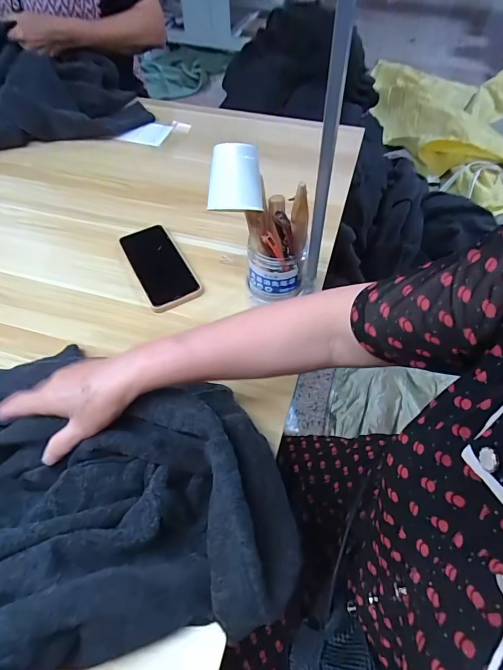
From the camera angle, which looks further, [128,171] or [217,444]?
[128,171]

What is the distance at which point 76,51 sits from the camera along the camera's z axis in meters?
0.818

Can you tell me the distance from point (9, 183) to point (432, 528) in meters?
0.803

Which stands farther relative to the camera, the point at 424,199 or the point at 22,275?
the point at 424,199

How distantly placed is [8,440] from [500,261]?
16.22 inches

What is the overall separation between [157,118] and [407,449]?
2.682ft

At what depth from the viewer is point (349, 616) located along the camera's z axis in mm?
351

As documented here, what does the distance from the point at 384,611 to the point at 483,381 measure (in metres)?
0.201

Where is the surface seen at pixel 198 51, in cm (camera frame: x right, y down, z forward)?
(-30.1, -161.9, 221.6)

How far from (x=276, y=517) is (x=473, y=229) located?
135.5 cm

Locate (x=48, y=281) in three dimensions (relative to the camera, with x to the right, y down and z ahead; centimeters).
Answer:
(-30.0, -7.9, 57.3)

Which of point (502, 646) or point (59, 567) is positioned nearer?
point (502, 646)

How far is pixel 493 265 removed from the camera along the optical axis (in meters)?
0.229

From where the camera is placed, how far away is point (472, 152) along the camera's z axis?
1757 millimetres

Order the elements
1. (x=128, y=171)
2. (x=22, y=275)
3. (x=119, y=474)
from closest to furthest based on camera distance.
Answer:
(x=119, y=474), (x=22, y=275), (x=128, y=171)

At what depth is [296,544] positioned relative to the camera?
1.120 feet

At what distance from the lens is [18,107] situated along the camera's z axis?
0.704 meters

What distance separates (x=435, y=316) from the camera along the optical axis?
260mm

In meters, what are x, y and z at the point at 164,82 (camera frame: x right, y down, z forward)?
(-0.464, -1.344, 2.063)

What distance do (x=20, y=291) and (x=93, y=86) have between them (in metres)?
0.476

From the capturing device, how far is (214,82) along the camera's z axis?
2.158 meters

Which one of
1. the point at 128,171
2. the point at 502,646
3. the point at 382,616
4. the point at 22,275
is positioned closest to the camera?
the point at 502,646

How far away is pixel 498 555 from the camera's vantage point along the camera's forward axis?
193 millimetres
